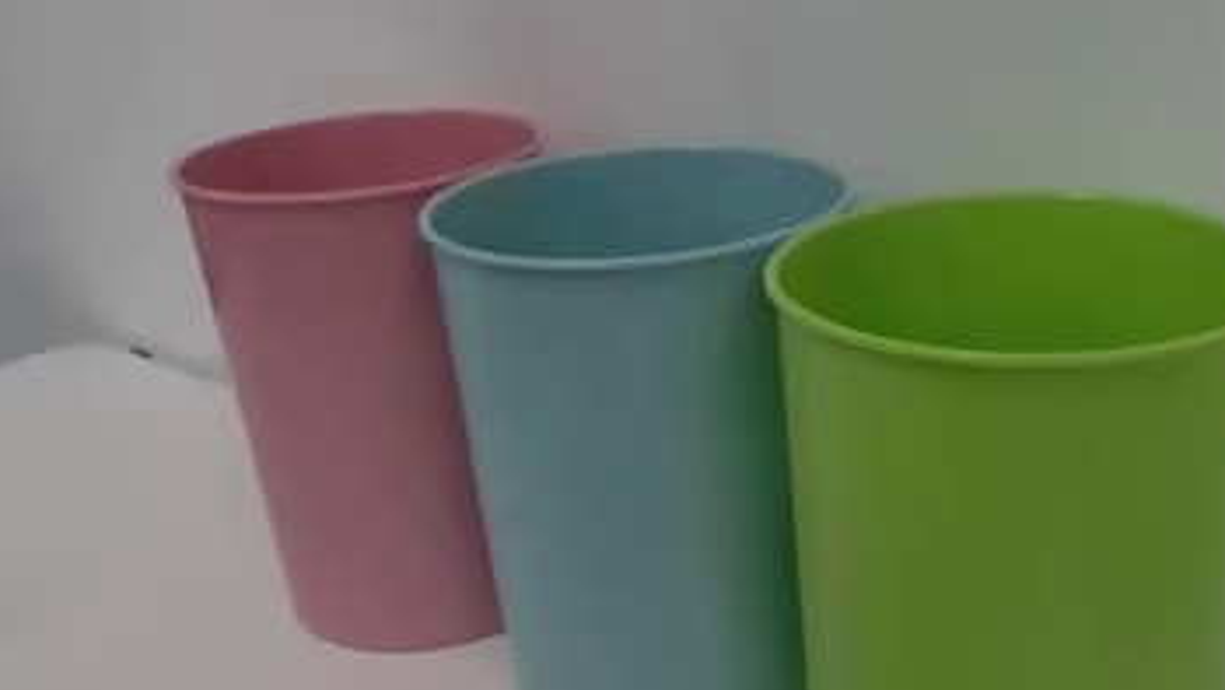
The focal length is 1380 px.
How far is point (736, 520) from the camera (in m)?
0.51
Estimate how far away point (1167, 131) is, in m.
0.50
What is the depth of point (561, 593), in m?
0.53
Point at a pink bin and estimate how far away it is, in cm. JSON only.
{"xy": [337, 376], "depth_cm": 58.7}
